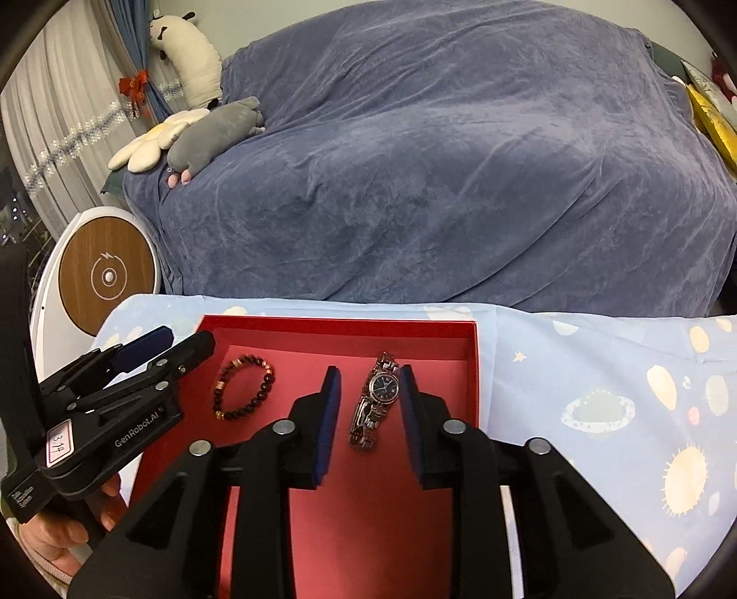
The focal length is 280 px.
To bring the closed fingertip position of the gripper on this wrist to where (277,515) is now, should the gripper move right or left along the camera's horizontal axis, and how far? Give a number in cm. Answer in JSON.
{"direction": "left", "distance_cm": 2.0}

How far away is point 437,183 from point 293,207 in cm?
36.5

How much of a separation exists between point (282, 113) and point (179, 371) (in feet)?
3.86

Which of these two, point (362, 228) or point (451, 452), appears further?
point (362, 228)

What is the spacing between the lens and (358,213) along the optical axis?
651 millimetres

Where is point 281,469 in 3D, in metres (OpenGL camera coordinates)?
(-0.023, -0.044, -0.062)

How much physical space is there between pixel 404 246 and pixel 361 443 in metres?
0.54

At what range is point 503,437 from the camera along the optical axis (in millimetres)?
161

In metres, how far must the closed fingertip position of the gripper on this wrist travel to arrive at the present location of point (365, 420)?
0.08

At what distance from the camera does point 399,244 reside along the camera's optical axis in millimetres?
666

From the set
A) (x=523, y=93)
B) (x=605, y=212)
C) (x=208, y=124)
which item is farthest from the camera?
(x=208, y=124)

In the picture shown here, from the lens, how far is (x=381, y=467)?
0.561ft

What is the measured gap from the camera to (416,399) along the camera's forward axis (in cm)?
9.4

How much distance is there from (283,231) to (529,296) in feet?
2.18

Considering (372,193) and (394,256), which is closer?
(372,193)

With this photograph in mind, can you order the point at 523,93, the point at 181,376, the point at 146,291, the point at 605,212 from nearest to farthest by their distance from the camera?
1. the point at 181,376
2. the point at 605,212
3. the point at 523,93
4. the point at 146,291

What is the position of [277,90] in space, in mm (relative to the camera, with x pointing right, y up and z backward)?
(-398, 912, -944)

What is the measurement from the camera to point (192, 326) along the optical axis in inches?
12.13

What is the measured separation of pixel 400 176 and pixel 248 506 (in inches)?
24.43

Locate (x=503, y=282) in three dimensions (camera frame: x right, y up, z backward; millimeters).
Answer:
(317, 41, -614)

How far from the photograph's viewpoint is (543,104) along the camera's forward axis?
0.57 m

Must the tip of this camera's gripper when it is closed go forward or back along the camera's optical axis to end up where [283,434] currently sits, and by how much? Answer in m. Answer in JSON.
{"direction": "back", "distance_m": 0.057}

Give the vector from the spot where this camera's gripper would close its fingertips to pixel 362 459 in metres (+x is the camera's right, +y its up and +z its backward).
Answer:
(-0.006, -0.076, -0.048)

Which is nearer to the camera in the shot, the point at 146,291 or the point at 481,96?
the point at 481,96

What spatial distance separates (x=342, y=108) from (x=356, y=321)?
91.2 cm

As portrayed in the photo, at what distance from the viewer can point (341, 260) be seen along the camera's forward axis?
747 mm

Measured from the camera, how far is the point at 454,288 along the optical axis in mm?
662
